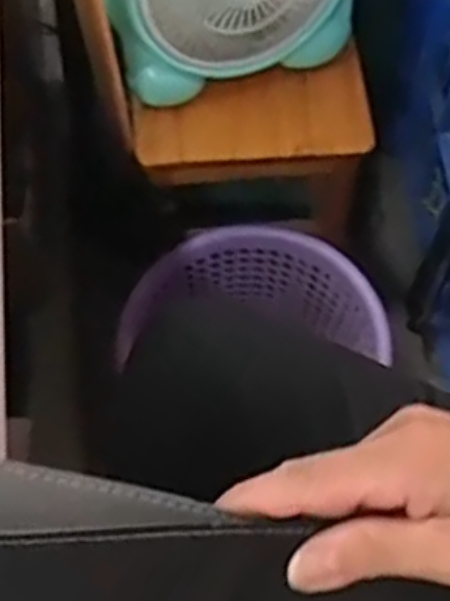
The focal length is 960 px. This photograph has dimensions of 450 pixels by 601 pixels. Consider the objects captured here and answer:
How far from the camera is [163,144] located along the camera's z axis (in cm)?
91.5

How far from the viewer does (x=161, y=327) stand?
1.042 m

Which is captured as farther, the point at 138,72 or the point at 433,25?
the point at 433,25

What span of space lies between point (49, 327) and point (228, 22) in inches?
13.92

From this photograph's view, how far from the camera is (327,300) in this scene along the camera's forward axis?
1050 millimetres

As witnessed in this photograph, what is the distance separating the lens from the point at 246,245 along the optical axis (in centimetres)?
104.5

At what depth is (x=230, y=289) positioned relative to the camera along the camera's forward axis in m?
1.061

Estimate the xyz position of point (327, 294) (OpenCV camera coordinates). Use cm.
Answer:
(11.2, -0.6, 104.7)

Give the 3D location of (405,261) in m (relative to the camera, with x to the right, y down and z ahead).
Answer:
(0.235, -0.050, 1.248)

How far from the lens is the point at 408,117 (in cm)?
123.2

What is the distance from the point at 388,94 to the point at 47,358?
605mm

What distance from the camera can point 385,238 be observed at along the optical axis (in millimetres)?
1319

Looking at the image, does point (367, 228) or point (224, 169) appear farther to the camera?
point (367, 228)

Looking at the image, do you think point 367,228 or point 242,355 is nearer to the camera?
point 242,355

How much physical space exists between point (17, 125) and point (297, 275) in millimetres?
338

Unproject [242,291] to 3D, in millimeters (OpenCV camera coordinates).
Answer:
(20, -10, 1062)

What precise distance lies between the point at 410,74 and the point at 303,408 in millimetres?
450

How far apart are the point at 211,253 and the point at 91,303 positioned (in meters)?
0.142

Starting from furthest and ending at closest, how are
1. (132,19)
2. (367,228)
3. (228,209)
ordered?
(367,228)
(228,209)
(132,19)

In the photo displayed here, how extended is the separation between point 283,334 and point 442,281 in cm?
21.1

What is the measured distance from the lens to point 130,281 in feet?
3.538

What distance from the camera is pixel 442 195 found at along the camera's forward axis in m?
1.129

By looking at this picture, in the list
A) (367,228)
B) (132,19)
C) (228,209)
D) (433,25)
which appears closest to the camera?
(132,19)
